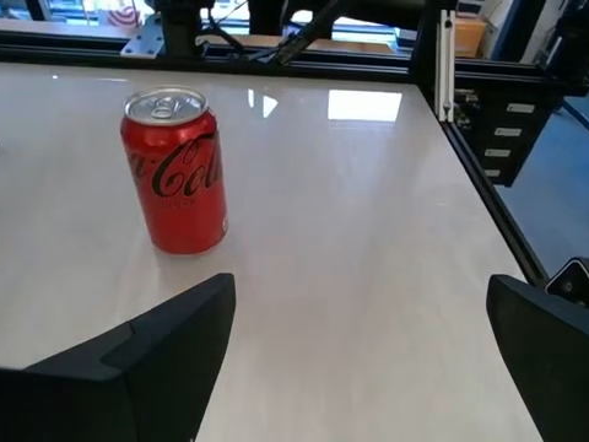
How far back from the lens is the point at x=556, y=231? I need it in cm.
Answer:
168.6cm
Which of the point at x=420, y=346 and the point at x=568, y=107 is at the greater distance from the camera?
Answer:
the point at x=568, y=107
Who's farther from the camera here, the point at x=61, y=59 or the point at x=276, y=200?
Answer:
the point at x=61, y=59
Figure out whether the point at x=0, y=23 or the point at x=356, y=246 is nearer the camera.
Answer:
the point at x=356, y=246
